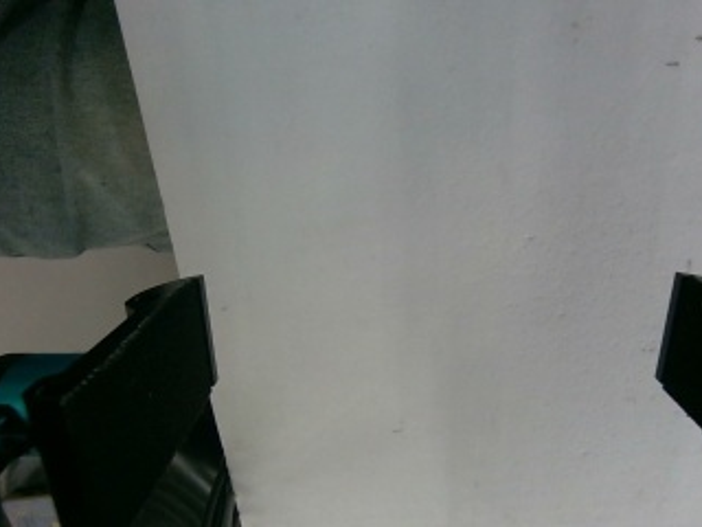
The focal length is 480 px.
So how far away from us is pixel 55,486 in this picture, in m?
0.063

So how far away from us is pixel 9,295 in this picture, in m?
1.054

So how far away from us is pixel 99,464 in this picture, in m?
0.067

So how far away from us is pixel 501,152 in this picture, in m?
0.197

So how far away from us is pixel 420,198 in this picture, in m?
0.208

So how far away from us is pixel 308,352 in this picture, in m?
0.241

